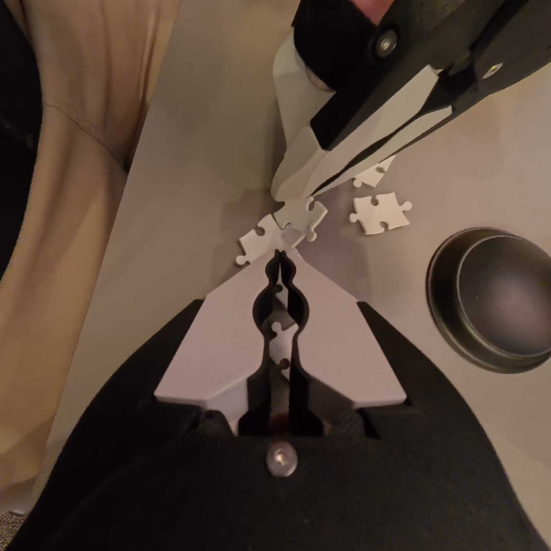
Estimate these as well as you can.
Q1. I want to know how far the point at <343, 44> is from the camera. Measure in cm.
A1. 8.6

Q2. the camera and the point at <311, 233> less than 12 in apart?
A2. yes

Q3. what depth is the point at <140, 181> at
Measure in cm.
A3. 16.1

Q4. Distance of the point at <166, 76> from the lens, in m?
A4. 0.178

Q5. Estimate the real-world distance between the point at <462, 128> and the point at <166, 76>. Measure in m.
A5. 0.209

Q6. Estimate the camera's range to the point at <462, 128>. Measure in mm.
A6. 189

